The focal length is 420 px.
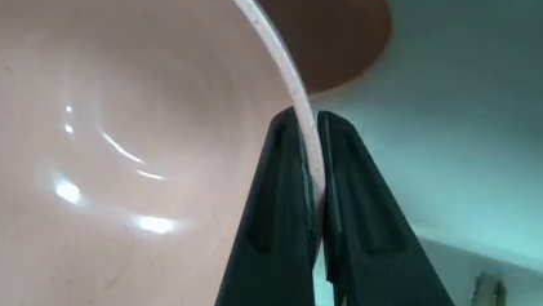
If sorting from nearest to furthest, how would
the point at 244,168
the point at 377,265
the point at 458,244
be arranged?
the point at 377,265 < the point at 244,168 < the point at 458,244

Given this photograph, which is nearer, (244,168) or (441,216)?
(244,168)

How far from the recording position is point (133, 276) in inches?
6.29

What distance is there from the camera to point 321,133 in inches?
4.12

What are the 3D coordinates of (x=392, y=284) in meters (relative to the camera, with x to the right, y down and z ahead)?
(0.021, 0.023, 0.075)

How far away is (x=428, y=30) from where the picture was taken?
32.3 cm

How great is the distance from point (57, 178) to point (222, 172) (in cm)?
6.8

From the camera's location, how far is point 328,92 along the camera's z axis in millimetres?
296

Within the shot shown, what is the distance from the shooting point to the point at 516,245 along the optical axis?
23.1cm

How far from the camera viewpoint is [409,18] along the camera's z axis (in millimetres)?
332

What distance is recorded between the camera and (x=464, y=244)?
0.235 metres

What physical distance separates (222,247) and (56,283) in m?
0.063

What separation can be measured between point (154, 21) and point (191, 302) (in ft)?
0.316

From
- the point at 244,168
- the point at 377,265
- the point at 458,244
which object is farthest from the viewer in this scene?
the point at 458,244

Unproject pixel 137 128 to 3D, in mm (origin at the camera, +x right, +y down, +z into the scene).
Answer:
(-52, -10, 164)

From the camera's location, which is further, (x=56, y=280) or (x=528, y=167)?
(x=528, y=167)

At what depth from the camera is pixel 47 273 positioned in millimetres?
157

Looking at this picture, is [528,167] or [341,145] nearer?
[341,145]

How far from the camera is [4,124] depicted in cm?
15.7

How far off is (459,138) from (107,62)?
21.6 cm

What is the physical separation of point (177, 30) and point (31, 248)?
98 millimetres

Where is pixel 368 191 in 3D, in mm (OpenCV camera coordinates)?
(21, 8, 92)

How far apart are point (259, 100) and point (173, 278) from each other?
0.240 feet
